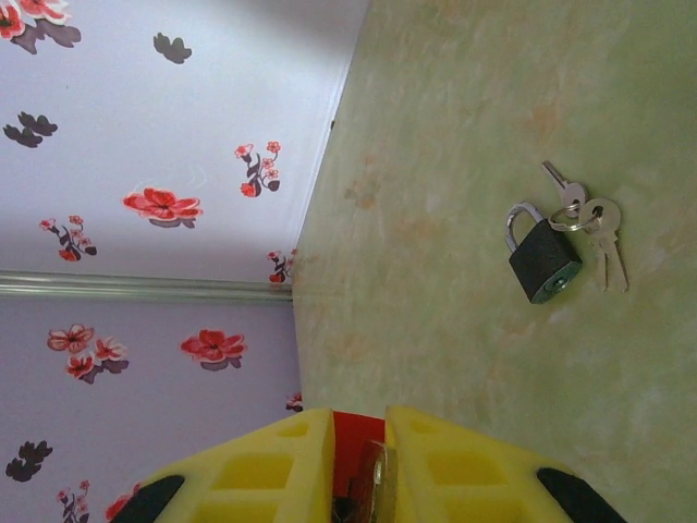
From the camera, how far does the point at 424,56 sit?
0.355 meters

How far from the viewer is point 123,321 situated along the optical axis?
776 mm

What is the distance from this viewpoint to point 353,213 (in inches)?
19.89

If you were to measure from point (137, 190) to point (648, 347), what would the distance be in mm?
682

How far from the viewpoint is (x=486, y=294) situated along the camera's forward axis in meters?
0.258

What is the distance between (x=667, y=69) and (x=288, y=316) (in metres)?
0.789

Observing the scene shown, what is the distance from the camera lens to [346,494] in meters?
0.083

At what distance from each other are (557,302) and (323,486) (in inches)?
6.79

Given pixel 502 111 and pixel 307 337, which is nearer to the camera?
pixel 502 111

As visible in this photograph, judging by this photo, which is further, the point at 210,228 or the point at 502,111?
the point at 210,228

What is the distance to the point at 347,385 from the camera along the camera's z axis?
1.593ft

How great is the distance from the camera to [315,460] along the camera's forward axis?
66mm

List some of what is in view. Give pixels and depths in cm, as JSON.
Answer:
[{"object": "key", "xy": [604, 219], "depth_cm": 18.0}, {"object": "dark grey padlock", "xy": [541, 265], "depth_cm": 20.0}]

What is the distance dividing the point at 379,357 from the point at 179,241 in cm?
50.3

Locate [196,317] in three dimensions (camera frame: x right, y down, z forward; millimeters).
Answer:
(-302, 108, 824)

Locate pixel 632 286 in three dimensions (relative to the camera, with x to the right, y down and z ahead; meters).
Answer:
(0.113, 0.010, 0.169)

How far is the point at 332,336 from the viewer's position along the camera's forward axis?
0.553 m

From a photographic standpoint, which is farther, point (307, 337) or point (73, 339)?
point (73, 339)
